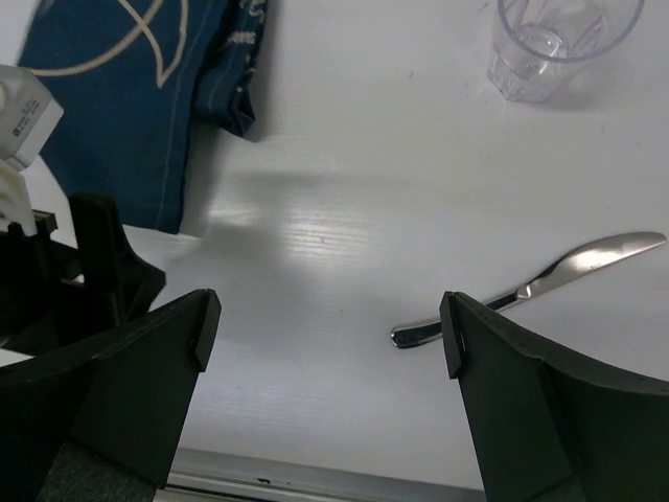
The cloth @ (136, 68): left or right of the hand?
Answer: left
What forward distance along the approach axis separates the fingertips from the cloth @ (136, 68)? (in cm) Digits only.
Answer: 26.4
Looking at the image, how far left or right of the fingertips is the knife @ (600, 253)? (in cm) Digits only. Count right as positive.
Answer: 20.7
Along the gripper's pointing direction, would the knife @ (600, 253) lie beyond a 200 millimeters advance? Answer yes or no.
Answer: no
